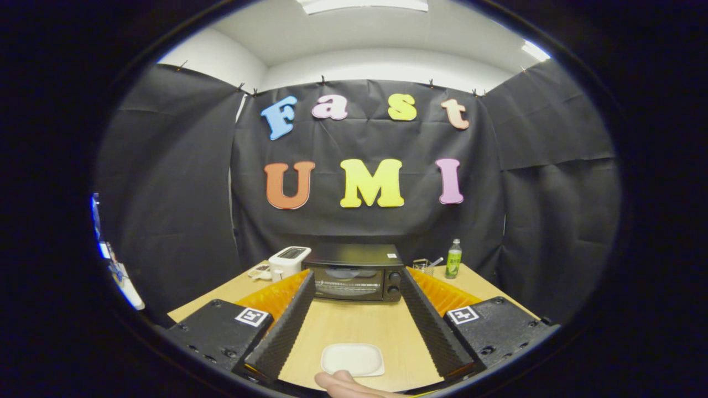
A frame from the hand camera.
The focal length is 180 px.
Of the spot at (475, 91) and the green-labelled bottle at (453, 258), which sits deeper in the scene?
The spot at (475, 91) is farther.

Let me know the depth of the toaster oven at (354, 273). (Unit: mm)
484 millimeters from the camera.

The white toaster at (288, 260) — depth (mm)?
Roughly 551 millimeters.

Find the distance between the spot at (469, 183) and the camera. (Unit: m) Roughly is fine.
Looks like 0.91 meters.

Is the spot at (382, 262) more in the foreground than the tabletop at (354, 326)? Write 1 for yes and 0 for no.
0

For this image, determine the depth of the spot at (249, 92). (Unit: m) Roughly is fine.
The camera is 0.91 meters from the spot at (249, 92).

